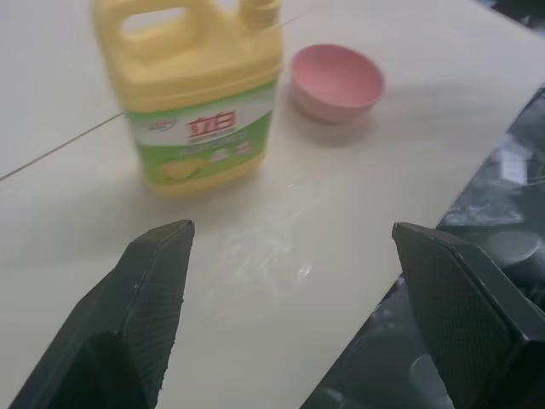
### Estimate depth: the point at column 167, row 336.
2.9in, roughly.

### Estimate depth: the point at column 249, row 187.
14.2in, roughly.

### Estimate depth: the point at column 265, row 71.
9.8in, roughly.

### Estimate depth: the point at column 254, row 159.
12.8in, roughly.

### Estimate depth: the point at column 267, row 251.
13.0in, roughly.

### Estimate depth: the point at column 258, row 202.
13.9in, roughly.

